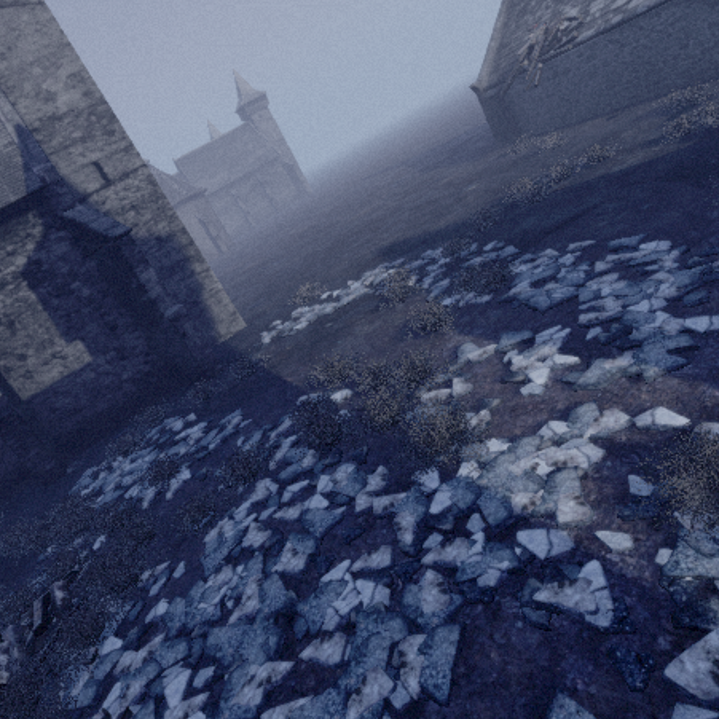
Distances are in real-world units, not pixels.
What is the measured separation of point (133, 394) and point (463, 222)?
11.7 m

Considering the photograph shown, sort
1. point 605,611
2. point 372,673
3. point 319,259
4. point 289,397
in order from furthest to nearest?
point 319,259, point 289,397, point 372,673, point 605,611

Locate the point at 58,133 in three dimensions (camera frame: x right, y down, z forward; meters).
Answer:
(-9.56, -7.19, 15.04)

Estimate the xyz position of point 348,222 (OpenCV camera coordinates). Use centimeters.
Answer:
(-73, -801, 2914)

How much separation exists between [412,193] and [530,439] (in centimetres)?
2277

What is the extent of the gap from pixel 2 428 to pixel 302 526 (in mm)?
10559

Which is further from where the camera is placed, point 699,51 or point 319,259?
point 319,259

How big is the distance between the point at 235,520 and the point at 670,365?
19.9 feet

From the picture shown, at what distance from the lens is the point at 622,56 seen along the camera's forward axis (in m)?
18.6

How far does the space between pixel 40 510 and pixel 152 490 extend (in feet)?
15.2

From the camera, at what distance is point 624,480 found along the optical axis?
16.9ft

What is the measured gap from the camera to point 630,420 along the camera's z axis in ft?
18.7

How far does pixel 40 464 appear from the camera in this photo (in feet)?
43.9

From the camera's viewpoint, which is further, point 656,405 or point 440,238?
point 440,238

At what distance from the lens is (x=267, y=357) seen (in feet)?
46.2

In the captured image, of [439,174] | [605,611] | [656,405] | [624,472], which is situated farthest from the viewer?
[439,174]

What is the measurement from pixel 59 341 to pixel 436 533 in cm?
1292

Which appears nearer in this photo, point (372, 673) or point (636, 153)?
point (372, 673)

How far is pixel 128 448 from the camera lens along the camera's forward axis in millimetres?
12276

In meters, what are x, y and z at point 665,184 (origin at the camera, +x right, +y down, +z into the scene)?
(6.37, -3.72, 11.06)

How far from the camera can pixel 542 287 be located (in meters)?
9.43

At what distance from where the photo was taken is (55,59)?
1464cm

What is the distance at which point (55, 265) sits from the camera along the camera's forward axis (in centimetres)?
1368
